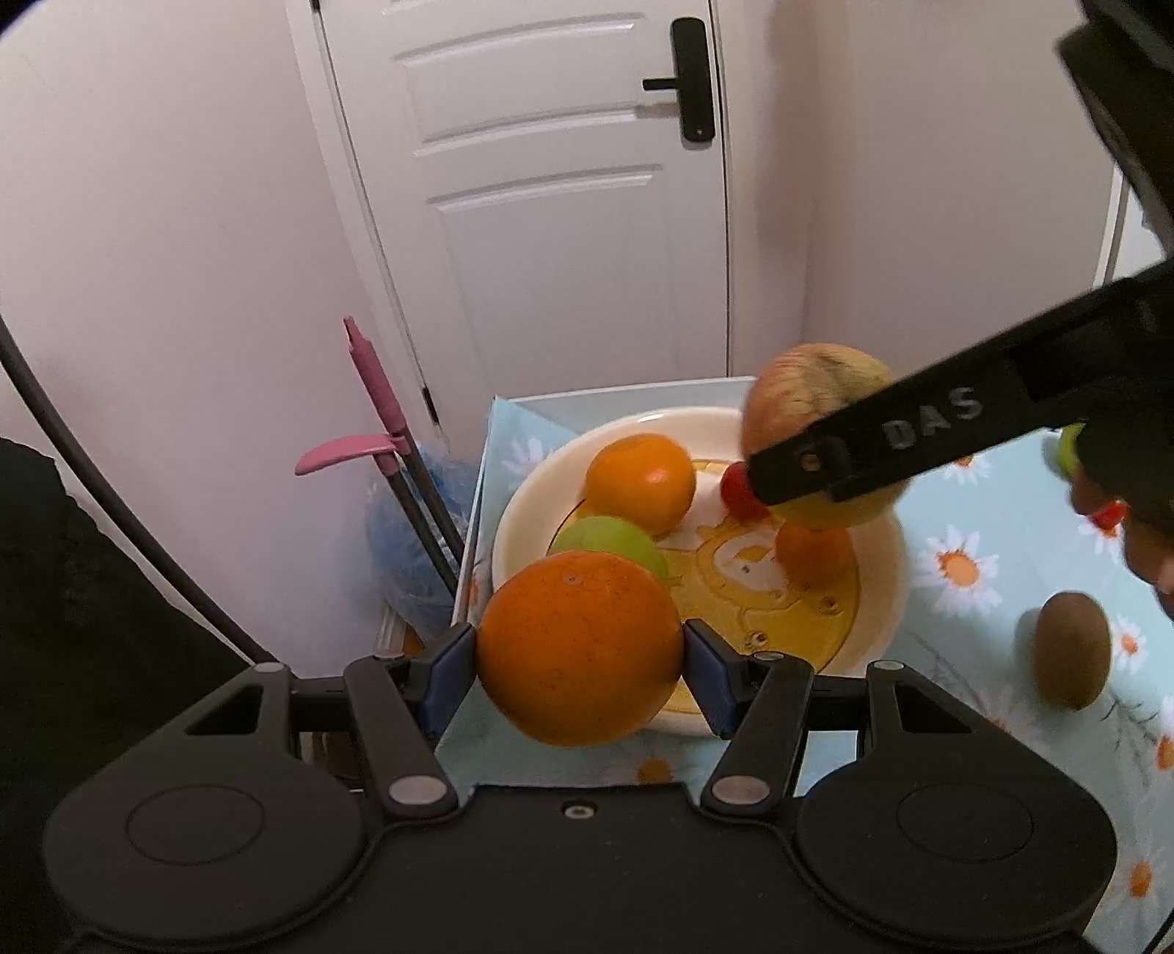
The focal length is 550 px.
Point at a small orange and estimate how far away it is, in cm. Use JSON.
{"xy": [580, 643], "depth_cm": 12.2}
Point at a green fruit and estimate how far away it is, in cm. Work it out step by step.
Location: (605, 534)
Edges: (562, 530), (663, 555)
Apparent size = sqrt((663 - 562)^2 + (555 - 530)^2) = 104 px
Physical size ≈ 4.6 cm
Depth = focal length * physical size / apparent size = 550 * 4.6 / 104 = 24.3 cm
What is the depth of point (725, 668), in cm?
10.7
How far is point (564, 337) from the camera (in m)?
1.246
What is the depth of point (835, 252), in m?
0.931
